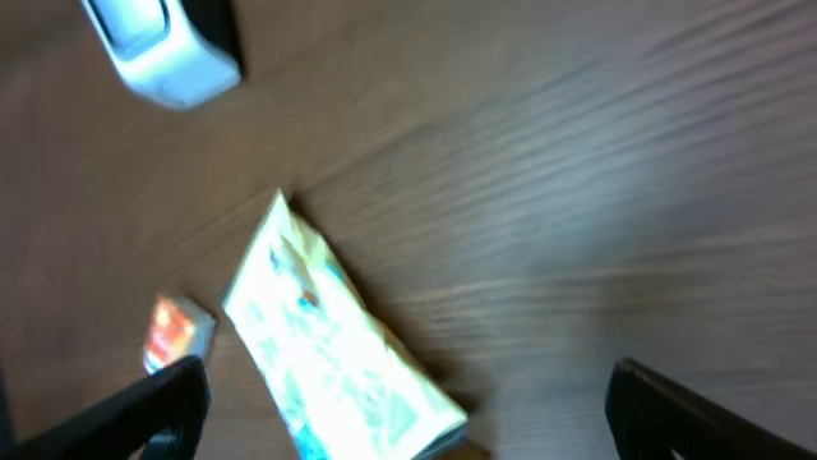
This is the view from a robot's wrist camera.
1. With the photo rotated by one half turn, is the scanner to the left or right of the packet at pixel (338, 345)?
Right
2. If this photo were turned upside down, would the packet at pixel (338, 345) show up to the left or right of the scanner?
Left
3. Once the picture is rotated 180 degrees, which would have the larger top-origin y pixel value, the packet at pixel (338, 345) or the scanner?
The scanner
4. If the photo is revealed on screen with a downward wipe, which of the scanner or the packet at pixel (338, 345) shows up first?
The scanner
